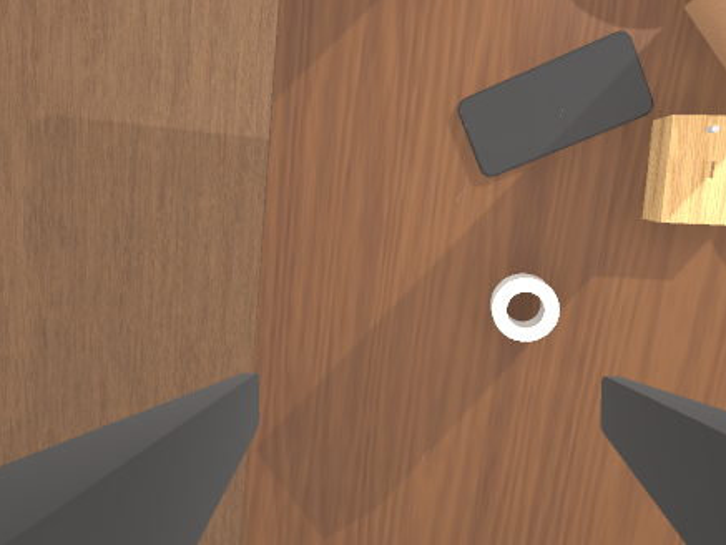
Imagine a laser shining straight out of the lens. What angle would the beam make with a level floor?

74 deg

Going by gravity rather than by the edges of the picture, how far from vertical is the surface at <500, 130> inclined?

90 deg

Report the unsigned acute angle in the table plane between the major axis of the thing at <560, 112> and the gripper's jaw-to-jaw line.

23 deg

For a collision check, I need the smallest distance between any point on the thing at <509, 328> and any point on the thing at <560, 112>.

4 inches

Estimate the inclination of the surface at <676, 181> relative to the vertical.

90 deg

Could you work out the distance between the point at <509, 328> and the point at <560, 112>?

7 inches

